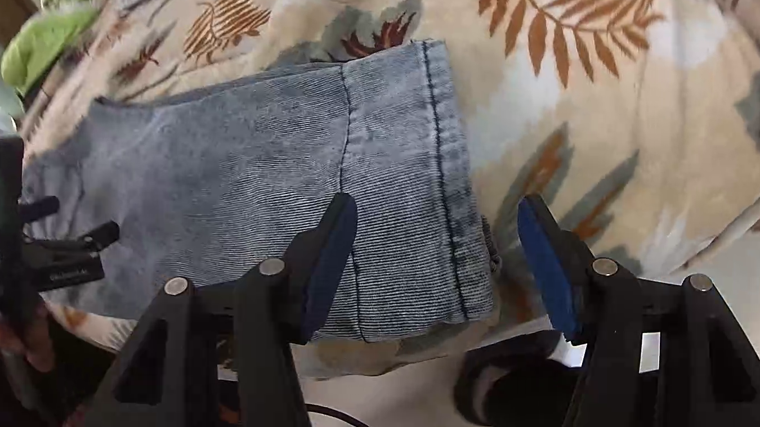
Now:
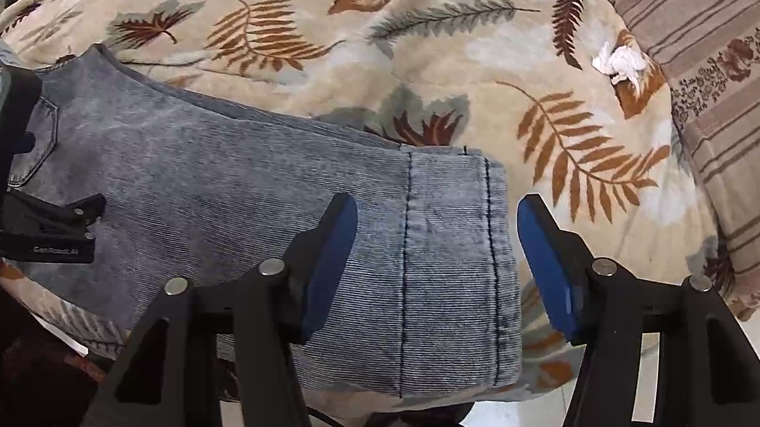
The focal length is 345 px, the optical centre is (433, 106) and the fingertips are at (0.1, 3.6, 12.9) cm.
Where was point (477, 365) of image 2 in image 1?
[435, 292]
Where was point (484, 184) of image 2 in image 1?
[424, 69]
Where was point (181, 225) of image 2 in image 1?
[169, 210]
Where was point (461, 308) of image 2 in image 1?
[407, 221]
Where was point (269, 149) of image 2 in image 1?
[227, 113]
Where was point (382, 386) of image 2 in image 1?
[342, 330]
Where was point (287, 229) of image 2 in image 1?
[240, 178]
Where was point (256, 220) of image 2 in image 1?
[219, 181]
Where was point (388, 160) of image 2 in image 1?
[321, 78]
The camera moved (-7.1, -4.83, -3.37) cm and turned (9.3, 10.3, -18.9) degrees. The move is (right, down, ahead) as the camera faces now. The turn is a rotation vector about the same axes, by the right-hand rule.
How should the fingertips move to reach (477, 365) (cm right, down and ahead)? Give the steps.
Same point in image 1: (435, 292)
Lens distortion: too large to triangulate
Depth ≈ 14.2 cm
Right of the camera ≈ 2.3 cm
Down from the camera ≈ 13.6 cm
Offset = (right, down, depth) − fingertips = (2.3, 13.6, 14.2) − (0.1, 3.6, 12.9) = (2.2, 10.0, 1.3) cm
Between the fingers? no
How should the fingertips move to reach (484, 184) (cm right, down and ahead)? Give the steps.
Same point in image 1: (424, 69)
Lens distortion: small
With the camera's turn undone = (424, 69) rotated by (-9.3, -10.3, 18.9) degrees = (366, 113)
Parallax in x = 366 − 484 = -118 px
Pixels from centre = 366 − 433 = -67 px
Depth = (focal length × move right − pixels from centre × move ahead) / parallax = (345 × (-7.1) − (-67) × (-3.37)) / (-118) = (-2449.5 − 225.79) / (-118) = -2675.29 / (-118) = 22.7 cm
Right of the camera ≈ 3.5 cm
Down from the camera ≈ 5.3 cm
Offset = (right, down, depth) − fingertips = (3.5, 5.3, 22.7) − (0.1, 3.6, 12.9) = (3.4, 1.7, 9.8) cm
Between the fingers? no
